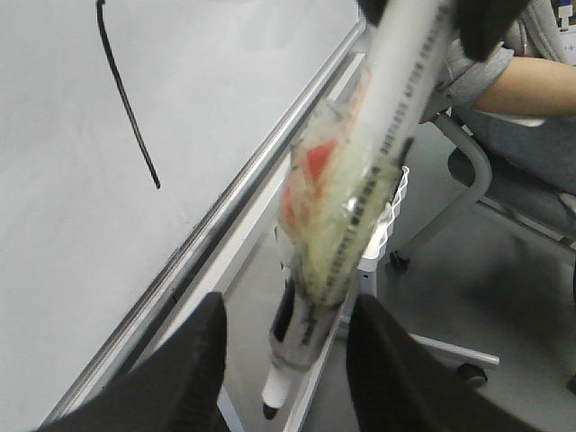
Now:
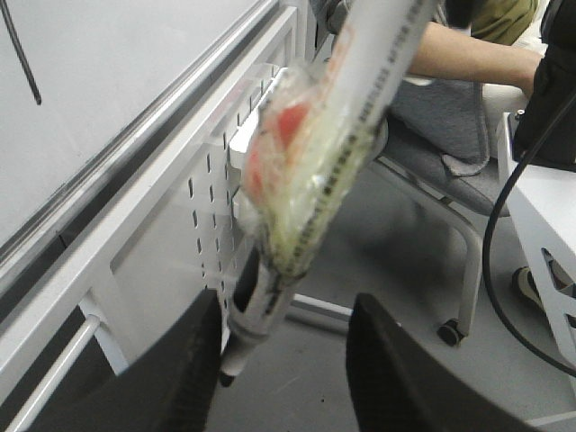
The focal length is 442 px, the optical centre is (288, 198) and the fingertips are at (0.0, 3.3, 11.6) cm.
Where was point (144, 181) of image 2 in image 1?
[237, 235]
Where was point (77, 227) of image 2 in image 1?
[187, 282]
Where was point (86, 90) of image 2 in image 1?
[192, 169]
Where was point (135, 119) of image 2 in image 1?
[229, 184]
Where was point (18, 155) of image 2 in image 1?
[144, 230]
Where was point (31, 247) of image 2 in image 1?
[155, 304]
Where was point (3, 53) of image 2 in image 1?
[130, 150]
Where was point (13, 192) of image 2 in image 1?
[142, 260]
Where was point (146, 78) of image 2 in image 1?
[236, 148]
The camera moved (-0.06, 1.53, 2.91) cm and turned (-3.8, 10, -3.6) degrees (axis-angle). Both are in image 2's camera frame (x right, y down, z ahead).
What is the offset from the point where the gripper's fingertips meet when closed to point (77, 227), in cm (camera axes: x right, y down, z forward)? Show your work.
Same point in image 1: (187, 282)
Lens distortion: small, but the shift is too small to rely on once the turn is undone
Depth by eye ≈ 26.7 cm
Right of the camera ≈ -12.6 cm
Down from the camera ≈ 1.7 cm
Offset = (right, down, depth) - fingertips = (-12.6, 1.7, 26.7) - (0.0, 3.3, 11.6) = (-12.6, -1.6, 15.1) cm
Between the fingers? no
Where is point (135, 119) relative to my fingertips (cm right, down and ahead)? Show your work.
Same point in image 1: (229, 184)
Lens distortion: small
With the camera's turn undone = (229, 184) rotated by (3.8, -10, 3.6) degrees = (149, 147)
Parallax in y = 147 - 119 = 28 px
Pixels from centre = 147 - 198 = -51 px
Depth = (focal length × move down - pixels from centre × move ahead) / parallax = (442 × 1.53 - (-51) × 2.91) / 28 = (676.26 - (-148.41)) / 28 = 824.67 / 28 = 29.5 cm
Right of the camera = (x - centre x) × depth / focal length = (135 - 288) × 29.5 / 442 = -10.2 cm
Down from the camera = (y - centre y) × depth / focal length = (119 - 198) × 29.5 / 442 = -5.3 cm
Offset = (right, down, depth) - fingertips = (-10.2, -5.3, 29.5) - (0.0, 3.3, 11.6) = (-10.2, -8.6, 17.9) cm
Between the fingers? no
